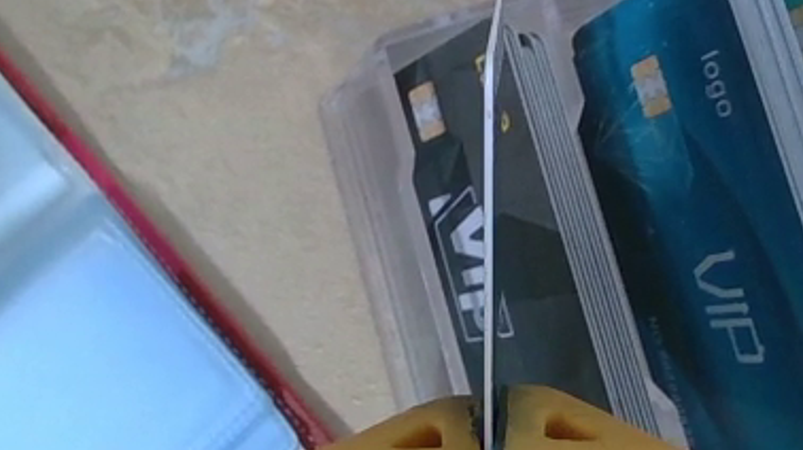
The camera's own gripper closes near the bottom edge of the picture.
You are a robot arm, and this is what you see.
the cards at (750, 243) L/R of the gripper: Right
the cards at (750, 243) approach depth from fingertips: 48 millimetres
